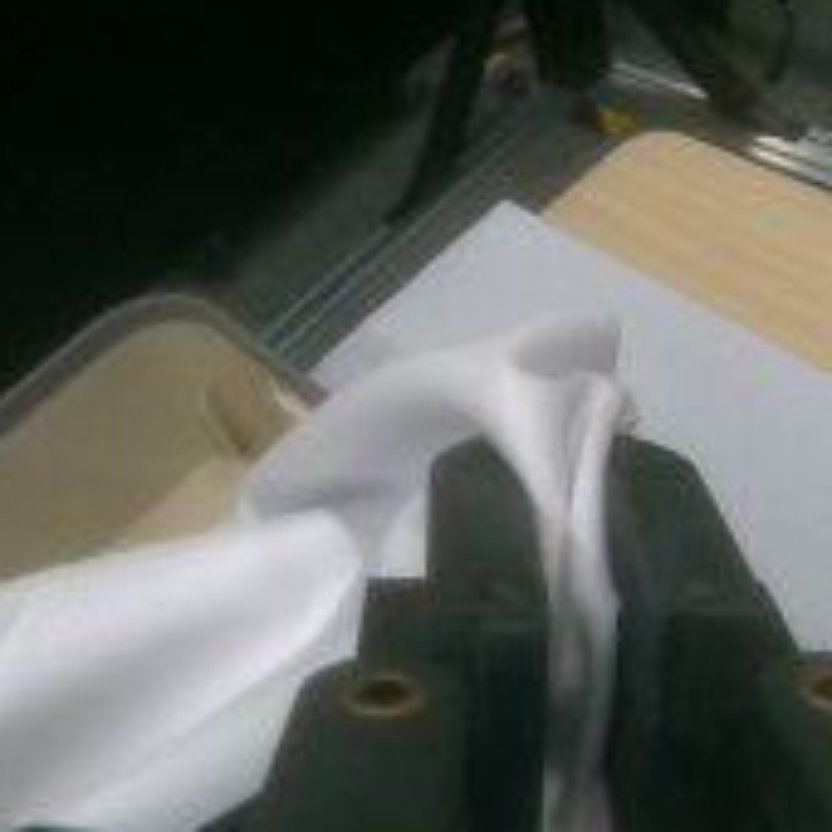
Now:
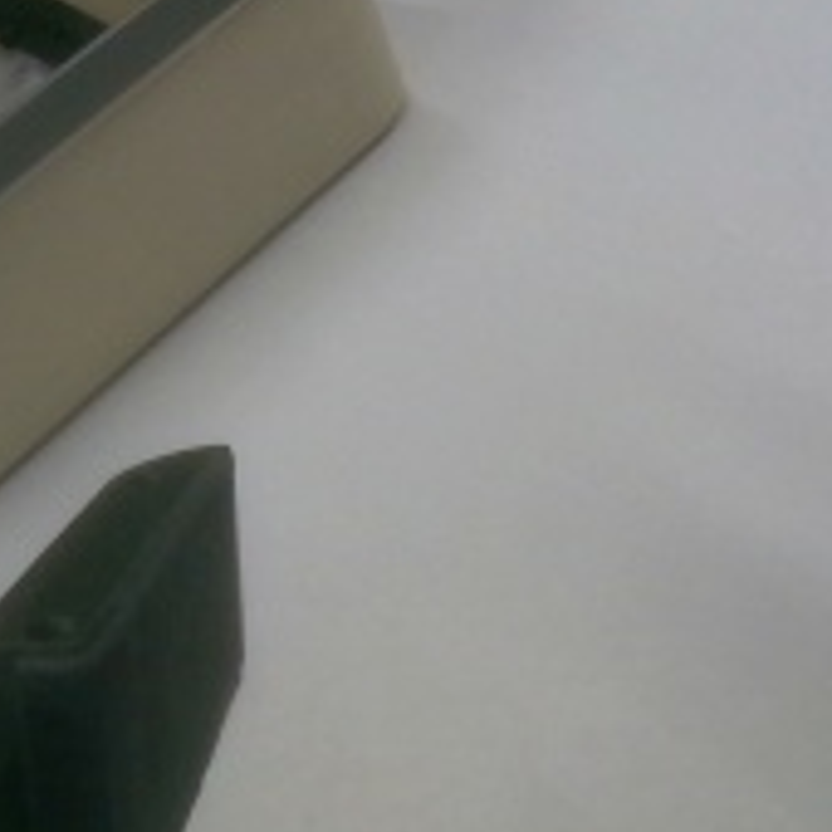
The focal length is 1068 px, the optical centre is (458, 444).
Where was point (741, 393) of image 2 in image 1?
out of view
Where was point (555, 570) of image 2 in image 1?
out of view
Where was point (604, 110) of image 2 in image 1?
hidden
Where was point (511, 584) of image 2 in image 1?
out of view
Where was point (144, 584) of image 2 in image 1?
on the gripper
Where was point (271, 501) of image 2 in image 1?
out of view
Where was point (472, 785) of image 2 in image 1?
out of view
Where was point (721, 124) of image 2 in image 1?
out of view
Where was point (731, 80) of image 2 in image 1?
out of view
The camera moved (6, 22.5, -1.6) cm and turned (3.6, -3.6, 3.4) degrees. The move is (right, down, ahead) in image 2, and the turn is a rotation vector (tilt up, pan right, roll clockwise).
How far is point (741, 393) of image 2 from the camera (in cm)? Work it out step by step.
Match in image 1: out of view, so can't triangulate
Depth ≈ 25.4 cm
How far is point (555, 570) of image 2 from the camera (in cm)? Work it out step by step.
Match in image 1: out of view, so can't triangulate
Depth ≈ 24.2 cm
